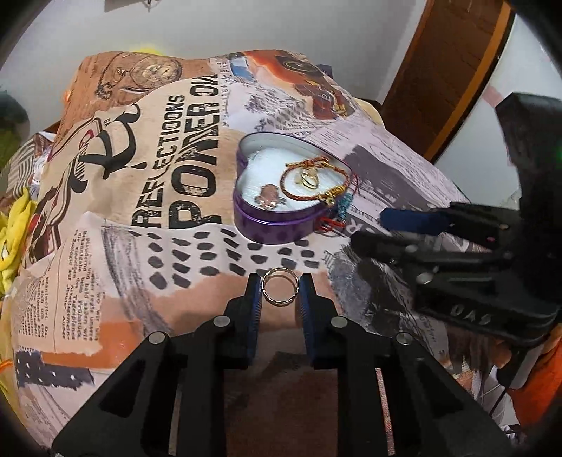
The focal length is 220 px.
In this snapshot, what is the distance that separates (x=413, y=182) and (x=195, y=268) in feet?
0.832

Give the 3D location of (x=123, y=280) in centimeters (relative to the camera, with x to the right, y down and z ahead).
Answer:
(-8.5, 2.9, 9.1)

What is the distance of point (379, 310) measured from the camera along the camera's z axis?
0.134 metres

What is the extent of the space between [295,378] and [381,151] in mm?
274

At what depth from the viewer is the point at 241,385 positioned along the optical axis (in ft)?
0.249

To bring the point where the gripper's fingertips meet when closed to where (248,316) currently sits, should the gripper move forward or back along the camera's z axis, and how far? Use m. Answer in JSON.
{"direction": "back", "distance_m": 0.048}

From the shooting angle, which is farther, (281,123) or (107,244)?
(281,123)

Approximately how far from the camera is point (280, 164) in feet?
0.598

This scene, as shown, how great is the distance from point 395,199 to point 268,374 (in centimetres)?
19.8

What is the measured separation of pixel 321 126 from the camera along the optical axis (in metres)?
0.271

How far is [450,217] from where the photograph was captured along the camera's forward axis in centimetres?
12.4

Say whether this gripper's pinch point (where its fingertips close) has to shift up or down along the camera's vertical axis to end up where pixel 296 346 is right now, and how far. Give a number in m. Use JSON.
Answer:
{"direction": "down", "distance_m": 0.030}

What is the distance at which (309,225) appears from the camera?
0.156 m

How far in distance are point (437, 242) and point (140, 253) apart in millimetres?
243

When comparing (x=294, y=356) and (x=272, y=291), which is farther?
(x=272, y=291)

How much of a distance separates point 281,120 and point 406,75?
2034 mm

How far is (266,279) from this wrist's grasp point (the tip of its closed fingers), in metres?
0.010

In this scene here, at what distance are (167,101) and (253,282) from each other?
0.840 feet

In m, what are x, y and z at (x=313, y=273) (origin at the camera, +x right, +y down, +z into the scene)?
(0.022, 0.032, 0.145)

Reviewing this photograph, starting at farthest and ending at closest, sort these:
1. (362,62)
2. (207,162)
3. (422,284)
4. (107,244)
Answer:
(362,62)
(207,162)
(107,244)
(422,284)

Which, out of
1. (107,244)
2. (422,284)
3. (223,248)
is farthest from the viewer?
(223,248)

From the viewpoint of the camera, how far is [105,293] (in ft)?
0.261

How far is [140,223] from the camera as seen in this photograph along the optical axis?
130 mm

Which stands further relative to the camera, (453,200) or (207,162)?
(453,200)

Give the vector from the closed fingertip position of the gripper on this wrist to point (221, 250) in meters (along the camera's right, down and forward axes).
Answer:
(-0.038, -0.019, 0.002)

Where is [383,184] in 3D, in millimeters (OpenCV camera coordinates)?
(111, -47, 215)

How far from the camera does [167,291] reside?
10.0 centimetres
